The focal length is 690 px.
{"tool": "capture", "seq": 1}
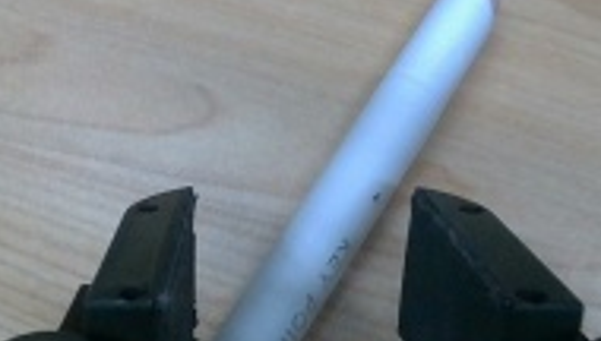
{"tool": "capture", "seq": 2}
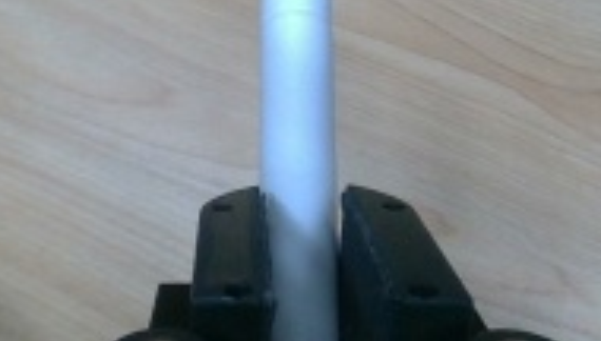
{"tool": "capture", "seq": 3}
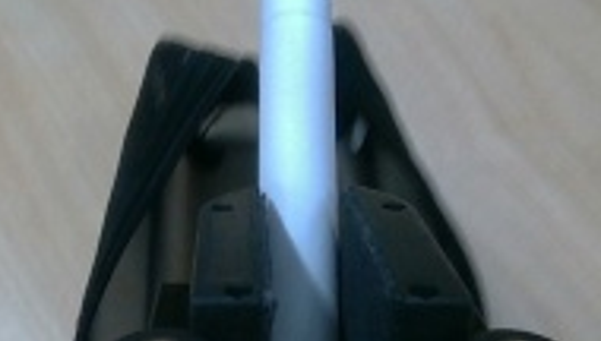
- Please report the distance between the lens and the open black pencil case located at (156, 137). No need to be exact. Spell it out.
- Eighteen centimetres
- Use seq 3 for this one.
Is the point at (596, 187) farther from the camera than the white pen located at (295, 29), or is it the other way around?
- The point at (596, 187)
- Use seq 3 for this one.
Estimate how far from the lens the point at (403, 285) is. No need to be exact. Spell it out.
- Eight centimetres
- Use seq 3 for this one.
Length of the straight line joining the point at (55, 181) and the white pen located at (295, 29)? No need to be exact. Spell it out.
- Sixteen centimetres
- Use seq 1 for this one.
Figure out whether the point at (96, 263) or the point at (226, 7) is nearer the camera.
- The point at (96, 263)
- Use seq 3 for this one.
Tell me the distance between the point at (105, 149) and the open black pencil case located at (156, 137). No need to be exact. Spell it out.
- Nine centimetres
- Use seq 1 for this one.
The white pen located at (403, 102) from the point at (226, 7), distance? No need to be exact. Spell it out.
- Five centimetres
